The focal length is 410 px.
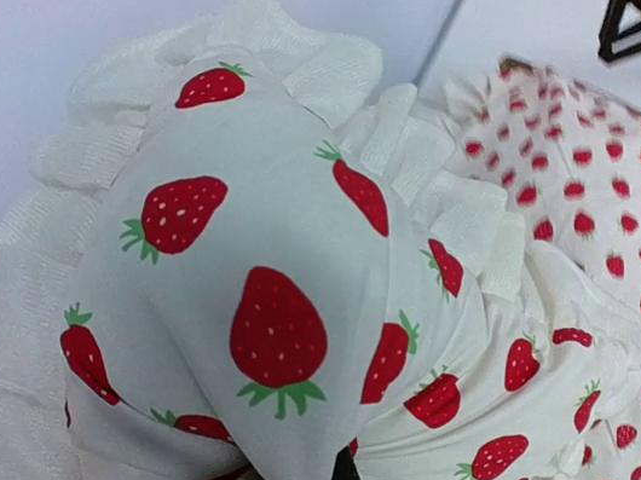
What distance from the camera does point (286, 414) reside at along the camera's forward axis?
7.4cm

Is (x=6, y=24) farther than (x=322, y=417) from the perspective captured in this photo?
Yes

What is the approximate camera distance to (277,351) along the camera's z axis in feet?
0.249

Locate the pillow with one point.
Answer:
(258, 262)

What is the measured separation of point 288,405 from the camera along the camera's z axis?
74 mm

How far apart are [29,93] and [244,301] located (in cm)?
29.7

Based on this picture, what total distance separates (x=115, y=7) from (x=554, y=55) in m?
0.552

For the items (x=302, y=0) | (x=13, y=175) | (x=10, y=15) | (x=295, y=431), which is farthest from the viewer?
(x=302, y=0)

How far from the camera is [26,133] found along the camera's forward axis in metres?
0.258

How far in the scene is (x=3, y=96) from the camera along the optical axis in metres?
0.232

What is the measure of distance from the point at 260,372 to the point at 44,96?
0.308 m

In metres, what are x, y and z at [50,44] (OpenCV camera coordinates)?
(-0.209, -0.152, 0.246)

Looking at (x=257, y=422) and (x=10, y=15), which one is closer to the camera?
(x=257, y=422)

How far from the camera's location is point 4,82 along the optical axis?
229 mm

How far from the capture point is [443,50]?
585 millimetres

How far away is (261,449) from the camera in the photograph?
74mm

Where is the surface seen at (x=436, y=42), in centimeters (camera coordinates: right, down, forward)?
(18.7, -31.9, 59.7)

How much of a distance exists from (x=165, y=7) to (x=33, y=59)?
0.417 feet
